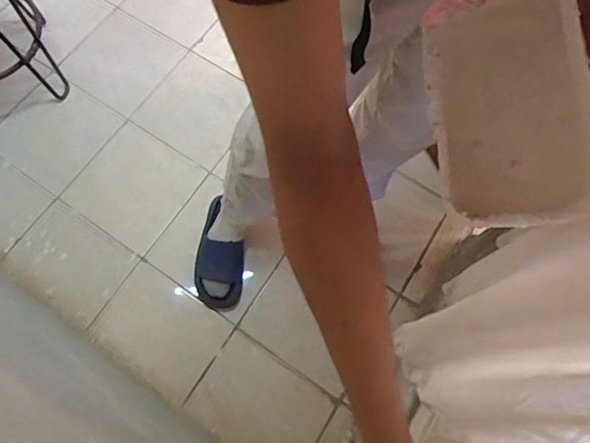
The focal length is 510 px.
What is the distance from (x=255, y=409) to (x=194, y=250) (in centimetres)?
40.8

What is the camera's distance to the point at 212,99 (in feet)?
4.781

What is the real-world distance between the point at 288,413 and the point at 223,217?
0.476m

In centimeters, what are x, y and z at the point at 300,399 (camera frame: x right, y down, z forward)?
(0.9, 41.4, 123.0)

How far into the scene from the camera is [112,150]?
4.554ft

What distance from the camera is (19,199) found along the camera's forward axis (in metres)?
1.309

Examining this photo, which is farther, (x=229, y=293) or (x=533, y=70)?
(x=229, y=293)

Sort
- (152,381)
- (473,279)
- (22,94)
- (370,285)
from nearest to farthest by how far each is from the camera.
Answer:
(370,285) → (473,279) → (152,381) → (22,94)

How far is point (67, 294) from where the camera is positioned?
1252 mm

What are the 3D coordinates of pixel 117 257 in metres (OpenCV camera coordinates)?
(-0.459, 0.092, 1.291)

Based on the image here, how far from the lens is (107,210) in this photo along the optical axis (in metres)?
1.325

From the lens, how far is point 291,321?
1288mm

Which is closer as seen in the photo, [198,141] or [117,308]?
[117,308]

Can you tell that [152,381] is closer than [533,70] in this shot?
No

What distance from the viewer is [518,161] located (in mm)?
454

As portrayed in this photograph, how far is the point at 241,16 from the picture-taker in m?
0.311

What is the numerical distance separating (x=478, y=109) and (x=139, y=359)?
103.2cm

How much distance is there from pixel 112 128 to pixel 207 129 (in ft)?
0.899

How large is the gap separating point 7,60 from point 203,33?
0.797 m

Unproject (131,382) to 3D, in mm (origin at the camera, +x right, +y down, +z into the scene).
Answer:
(-387, 378, 1202)

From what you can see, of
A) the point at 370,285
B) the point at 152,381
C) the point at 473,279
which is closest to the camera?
the point at 370,285

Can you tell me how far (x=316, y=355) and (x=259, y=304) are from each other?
18.4 cm

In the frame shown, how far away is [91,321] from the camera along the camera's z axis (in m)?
1.229
